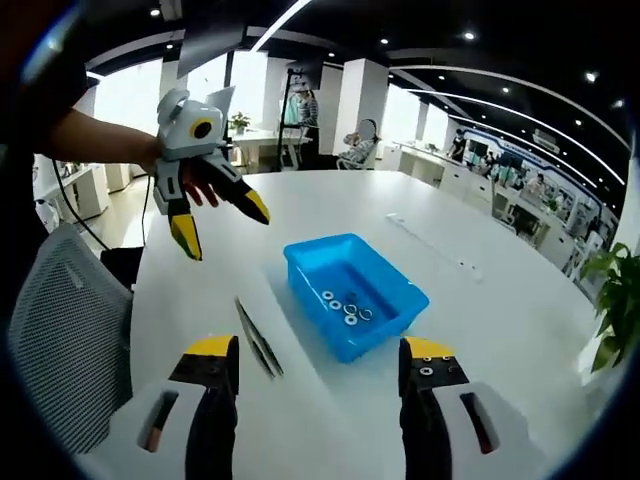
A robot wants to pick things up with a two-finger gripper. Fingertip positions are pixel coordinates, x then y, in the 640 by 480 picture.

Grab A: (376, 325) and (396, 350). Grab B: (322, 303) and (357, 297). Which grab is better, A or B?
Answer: A

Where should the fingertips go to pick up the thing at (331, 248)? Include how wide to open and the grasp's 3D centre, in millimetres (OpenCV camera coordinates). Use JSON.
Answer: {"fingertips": [[292, 310], [330, 304]], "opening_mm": 47, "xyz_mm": [-11, 74, 240]}

